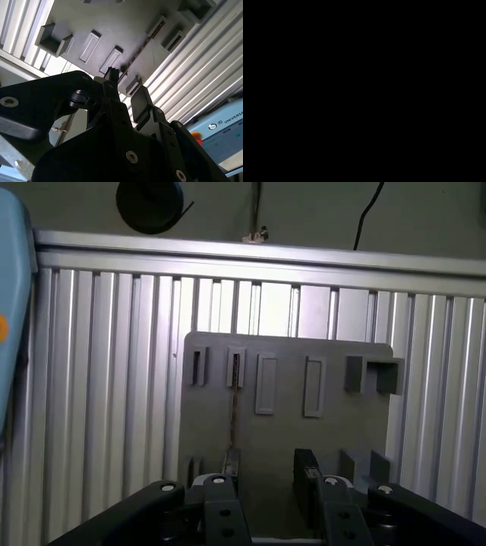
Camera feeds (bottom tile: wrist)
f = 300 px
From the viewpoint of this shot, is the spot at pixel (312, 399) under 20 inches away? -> Yes
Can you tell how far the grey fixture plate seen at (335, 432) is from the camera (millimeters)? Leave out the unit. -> 296
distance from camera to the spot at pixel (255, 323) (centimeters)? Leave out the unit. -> 29.9
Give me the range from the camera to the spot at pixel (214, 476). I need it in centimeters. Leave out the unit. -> 11.7
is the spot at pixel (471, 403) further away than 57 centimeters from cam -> No
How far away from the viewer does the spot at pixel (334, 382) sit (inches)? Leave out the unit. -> 11.6
